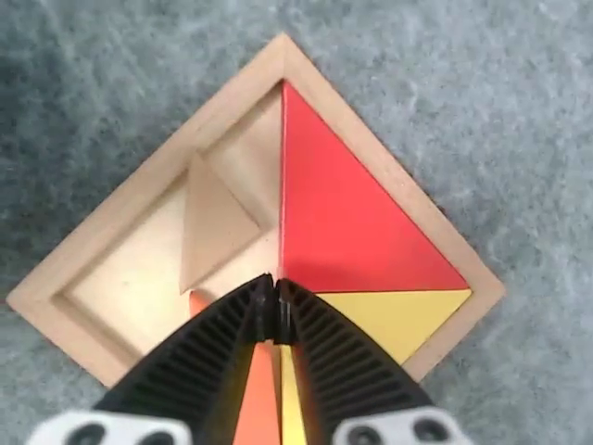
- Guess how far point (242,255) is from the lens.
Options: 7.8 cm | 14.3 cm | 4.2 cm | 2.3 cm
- 14.3 cm
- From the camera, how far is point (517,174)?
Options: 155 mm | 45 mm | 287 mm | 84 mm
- 155 mm
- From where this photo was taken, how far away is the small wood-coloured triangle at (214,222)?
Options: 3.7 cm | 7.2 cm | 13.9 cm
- 13.9 cm
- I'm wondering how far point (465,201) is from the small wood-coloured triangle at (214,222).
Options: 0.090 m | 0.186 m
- 0.090 m
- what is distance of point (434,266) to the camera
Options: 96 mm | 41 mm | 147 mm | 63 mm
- 147 mm
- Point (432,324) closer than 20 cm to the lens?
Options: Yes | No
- Yes
